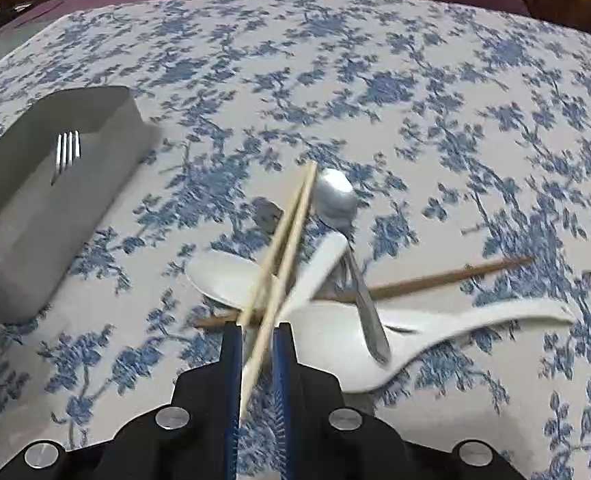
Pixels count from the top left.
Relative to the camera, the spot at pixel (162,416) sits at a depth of eight centimetres.
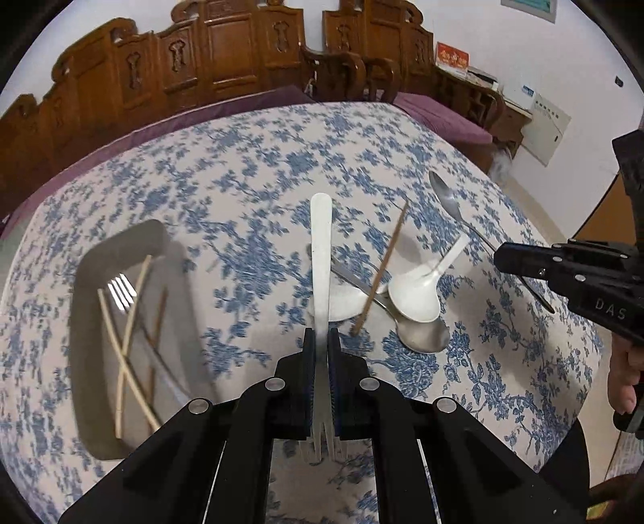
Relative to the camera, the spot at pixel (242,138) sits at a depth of forty centimetres.
